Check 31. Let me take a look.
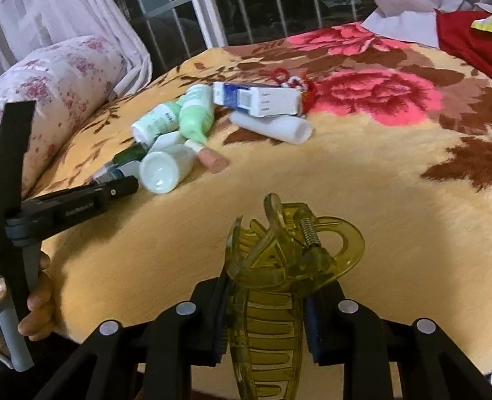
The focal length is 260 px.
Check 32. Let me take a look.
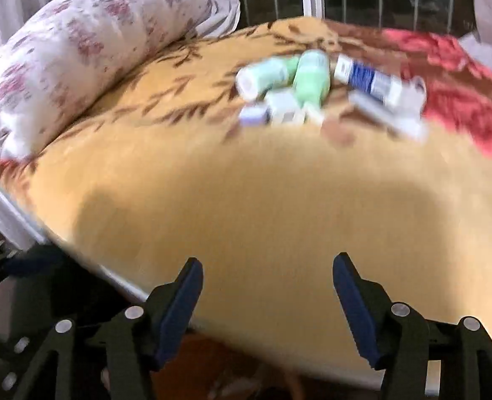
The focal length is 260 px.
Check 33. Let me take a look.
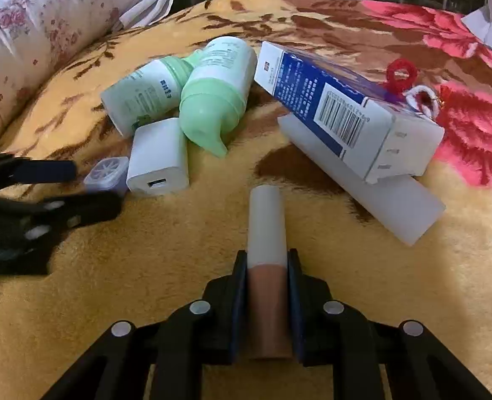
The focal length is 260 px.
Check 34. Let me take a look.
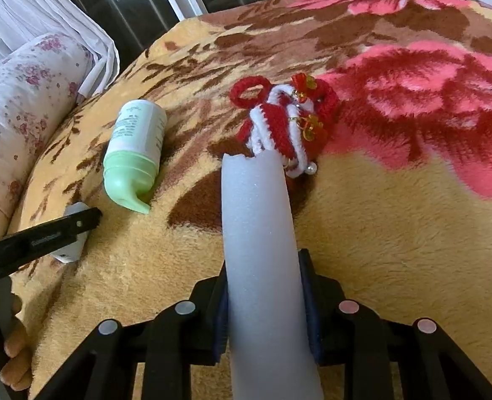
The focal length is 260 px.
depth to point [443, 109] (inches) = 5.0
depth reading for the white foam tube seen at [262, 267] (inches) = 3.7
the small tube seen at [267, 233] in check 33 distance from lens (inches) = 4.6
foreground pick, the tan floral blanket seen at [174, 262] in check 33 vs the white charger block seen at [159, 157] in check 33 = tan floral blanket
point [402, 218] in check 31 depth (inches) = 5.1
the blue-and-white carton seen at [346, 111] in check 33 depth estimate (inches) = 3.8
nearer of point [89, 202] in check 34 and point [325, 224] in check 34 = point [325, 224] in check 34
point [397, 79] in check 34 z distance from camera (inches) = 6.2
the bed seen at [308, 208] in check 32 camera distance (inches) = 6.7
